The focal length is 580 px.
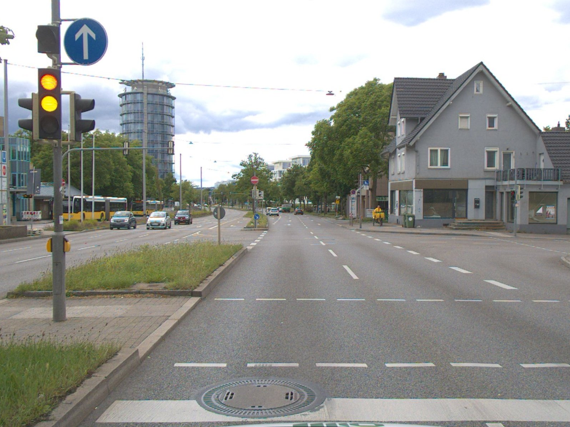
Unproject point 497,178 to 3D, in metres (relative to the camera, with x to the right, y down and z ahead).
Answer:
(16.26, -2.53, 43.41)

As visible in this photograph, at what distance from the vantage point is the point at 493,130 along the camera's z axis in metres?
43.4

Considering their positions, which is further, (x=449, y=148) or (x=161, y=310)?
(x=449, y=148)

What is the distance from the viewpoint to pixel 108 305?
9.02 meters

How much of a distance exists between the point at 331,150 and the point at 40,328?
55.1m

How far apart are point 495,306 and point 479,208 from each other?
36.0 metres

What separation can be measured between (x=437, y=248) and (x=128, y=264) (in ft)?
48.7

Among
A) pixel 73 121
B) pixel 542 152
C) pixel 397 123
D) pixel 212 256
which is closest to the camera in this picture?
pixel 73 121

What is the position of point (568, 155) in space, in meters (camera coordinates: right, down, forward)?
(20.55, -4.04, 40.94)

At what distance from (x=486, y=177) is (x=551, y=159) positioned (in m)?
4.75

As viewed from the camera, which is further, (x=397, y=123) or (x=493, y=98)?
(x=397, y=123)

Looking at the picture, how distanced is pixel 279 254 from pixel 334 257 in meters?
1.98

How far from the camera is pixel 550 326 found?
7.74 meters

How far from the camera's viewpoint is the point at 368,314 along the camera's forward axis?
8534mm

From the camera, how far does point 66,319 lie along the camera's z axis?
25.6 feet

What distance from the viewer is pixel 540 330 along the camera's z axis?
742 cm

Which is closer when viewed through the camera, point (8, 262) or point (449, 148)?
point (8, 262)

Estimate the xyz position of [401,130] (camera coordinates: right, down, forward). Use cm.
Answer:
(994, -674, 4862)

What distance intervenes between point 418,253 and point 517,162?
88.5 feet

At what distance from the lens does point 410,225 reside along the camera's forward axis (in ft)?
143

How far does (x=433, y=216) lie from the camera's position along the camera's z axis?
143ft

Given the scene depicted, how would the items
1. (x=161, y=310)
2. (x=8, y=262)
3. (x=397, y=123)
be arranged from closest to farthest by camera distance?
(x=161, y=310) < (x=8, y=262) < (x=397, y=123)

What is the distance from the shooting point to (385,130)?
205 ft
